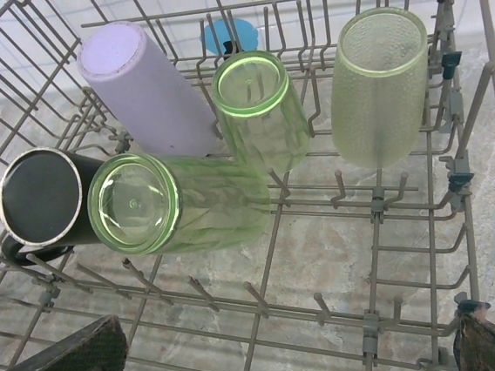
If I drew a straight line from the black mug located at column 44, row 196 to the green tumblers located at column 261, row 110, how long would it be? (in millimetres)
about 185 mm
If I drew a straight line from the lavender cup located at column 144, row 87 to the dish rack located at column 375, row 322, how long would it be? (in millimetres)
about 255 mm
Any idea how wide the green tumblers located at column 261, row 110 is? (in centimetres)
about 6.8 cm
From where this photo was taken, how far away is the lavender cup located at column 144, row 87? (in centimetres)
about 27.5 cm
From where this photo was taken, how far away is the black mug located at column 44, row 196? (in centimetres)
about 26.7 cm
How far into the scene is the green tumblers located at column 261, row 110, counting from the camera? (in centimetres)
about 26.5 cm
